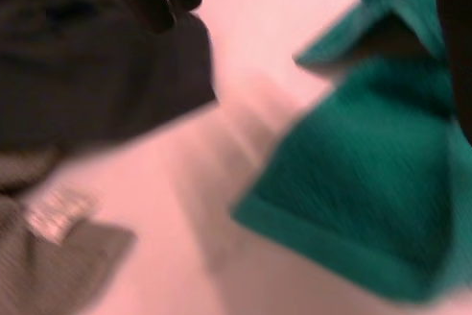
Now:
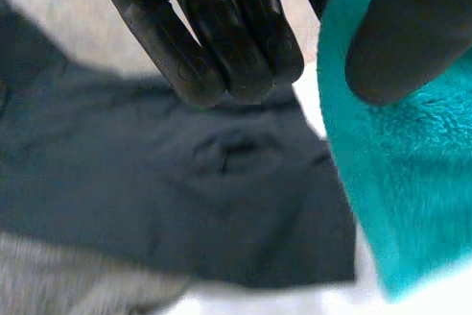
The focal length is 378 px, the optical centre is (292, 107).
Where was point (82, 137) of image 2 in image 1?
out of view
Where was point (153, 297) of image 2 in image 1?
[15, 176]
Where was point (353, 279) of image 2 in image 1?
[214, 102]
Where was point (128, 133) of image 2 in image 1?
out of view
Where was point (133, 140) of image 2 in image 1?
out of view
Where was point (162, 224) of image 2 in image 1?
out of view
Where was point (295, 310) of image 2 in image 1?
[165, 143]
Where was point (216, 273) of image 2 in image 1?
[77, 135]
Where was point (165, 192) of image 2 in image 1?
out of view
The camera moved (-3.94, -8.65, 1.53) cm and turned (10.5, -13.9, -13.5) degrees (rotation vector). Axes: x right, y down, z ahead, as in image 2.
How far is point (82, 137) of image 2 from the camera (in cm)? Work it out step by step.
In image 1: out of view, so can't triangulate
Depth ≈ 35.2 cm
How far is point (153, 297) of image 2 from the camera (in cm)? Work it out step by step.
In image 1: (15, 176)
Lens distortion: small
With the camera's turn undone = (15, 176) rotated by (-10.5, 13.9, 13.5) degrees = (115, 185)
Parallax in y = 185 - 297 = -112 px
Pixels from centre = 185 - 107 = 78 px
Depth = (focal length × move down - pixels from centre × move ahead) / parallax = (378 × (-8.65) - 78 × 1.53) / (-112) = (-3269.7 - 119.34) / (-112) = -3389.04 / (-112) = 30.3 cm
